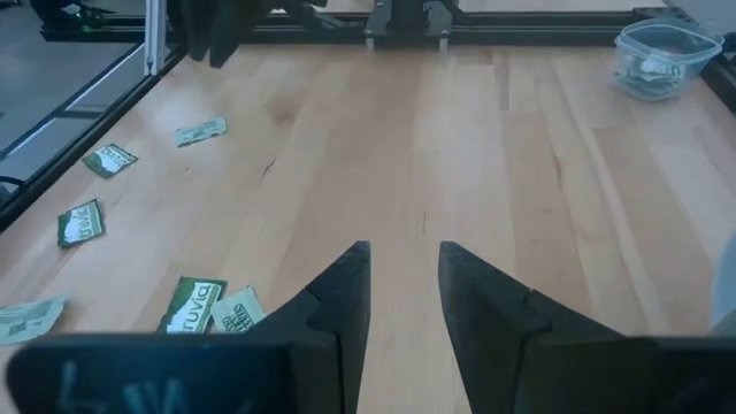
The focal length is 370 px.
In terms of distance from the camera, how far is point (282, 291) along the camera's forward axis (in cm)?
29.1

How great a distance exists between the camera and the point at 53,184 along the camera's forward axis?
39.8 centimetres

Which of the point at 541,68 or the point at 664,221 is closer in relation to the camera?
the point at 664,221

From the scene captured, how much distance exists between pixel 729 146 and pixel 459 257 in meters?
0.433

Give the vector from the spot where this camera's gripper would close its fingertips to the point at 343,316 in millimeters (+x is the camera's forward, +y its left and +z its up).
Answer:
(-39, 15, -2)

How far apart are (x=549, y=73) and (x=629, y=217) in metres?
0.248

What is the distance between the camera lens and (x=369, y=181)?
0.369 meters

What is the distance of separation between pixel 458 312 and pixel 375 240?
0.229 meters

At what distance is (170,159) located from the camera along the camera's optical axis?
415 millimetres

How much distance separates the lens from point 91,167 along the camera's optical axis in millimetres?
409

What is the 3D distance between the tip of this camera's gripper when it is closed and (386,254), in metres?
0.199

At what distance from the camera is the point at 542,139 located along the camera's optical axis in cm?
39.1

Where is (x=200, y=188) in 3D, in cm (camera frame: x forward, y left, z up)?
(37.9, 16.7, 1.9)

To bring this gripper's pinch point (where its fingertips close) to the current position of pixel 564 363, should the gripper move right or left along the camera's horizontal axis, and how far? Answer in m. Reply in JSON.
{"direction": "right", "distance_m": 0.017}

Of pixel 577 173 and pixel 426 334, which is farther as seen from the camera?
pixel 577 173

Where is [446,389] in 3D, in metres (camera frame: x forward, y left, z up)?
(0.234, -0.051, -0.115)

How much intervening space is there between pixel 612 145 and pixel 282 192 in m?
0.337

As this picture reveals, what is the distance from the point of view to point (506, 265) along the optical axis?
0.291m

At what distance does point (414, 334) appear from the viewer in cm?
26.0

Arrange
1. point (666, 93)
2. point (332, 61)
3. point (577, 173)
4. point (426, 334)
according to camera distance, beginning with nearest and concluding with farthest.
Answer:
point (426, 334)
point (577, 173)
point (666, 93)
point (332, 61)

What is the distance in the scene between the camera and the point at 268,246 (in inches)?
12.67

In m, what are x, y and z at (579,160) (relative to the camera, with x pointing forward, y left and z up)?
(0.365, -0.210, 0.045)

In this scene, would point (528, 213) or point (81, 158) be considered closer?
point (528, 213)

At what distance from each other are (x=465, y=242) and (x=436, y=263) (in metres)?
0.033

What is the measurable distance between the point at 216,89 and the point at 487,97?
36.1cm

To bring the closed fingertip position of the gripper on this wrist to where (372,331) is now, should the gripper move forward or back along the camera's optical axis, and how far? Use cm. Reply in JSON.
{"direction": "forward", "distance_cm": 15.4}

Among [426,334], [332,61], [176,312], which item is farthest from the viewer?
[332,61]
